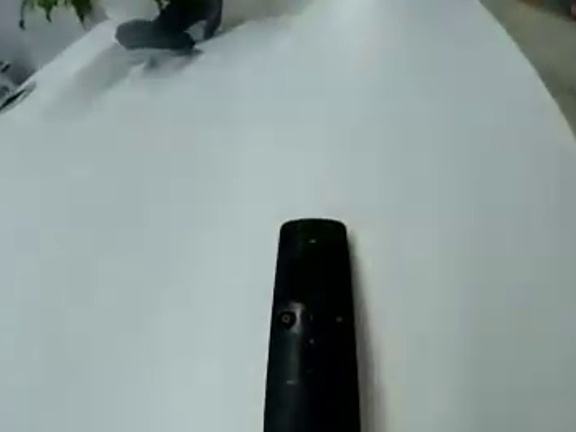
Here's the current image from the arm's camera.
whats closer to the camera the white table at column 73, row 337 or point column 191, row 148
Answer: The white table at column 73, row 337
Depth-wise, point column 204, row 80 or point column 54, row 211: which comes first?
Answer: Point column 54, row 211
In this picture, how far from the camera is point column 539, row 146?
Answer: 231 mm
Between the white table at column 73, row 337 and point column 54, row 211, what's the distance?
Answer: 148 mm
